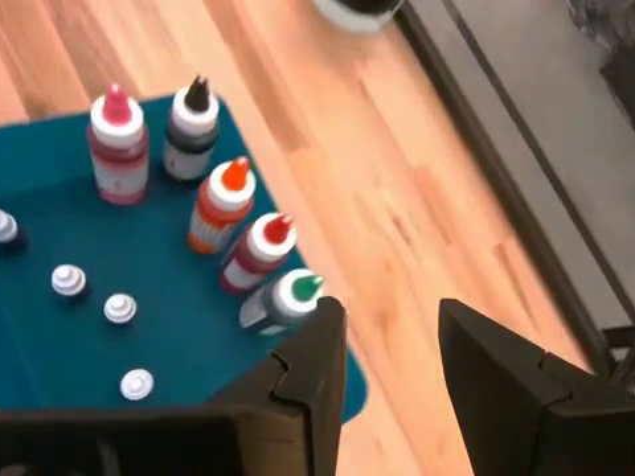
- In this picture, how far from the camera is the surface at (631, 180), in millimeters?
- 2132 millimeters.
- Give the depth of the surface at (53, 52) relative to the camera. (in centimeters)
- 35.9 centimeters.
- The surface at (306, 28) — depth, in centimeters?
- 46.7 centimeters.
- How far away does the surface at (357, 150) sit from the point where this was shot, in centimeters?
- 44.0 centimeters.
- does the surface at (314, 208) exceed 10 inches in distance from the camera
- Yes.
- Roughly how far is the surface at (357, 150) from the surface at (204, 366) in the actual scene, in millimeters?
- 252 millimeters.
